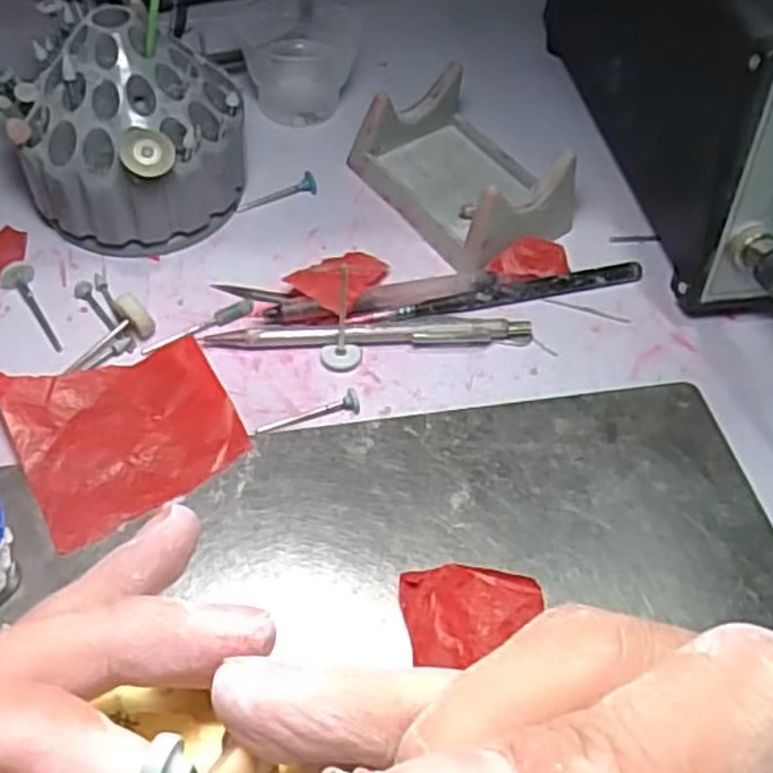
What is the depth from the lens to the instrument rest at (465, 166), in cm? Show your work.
Edge pixels: (384, 93), (533, 236)
Actual span across the view: about 9.9 cm
Span in the image = sqrt((533 - 384)^2 + (236 - 93)^2) = 207 px
Focal length: about 780 px
Depth = focal length * actual span / span in the image = 780 * 9.9 / 207 = 37.3 cm
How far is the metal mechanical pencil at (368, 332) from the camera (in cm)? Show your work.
Edge pixels: (203, 337), (533, 330)
Actual span across the view: about 14.1 cm
Span in the image = sqrt((533 - 203)^2 + (337 - 330)^2) = 330 px
Depth = focal length * actual span / span in the image = 780 * 14.1 / 330 = 33.3 cm
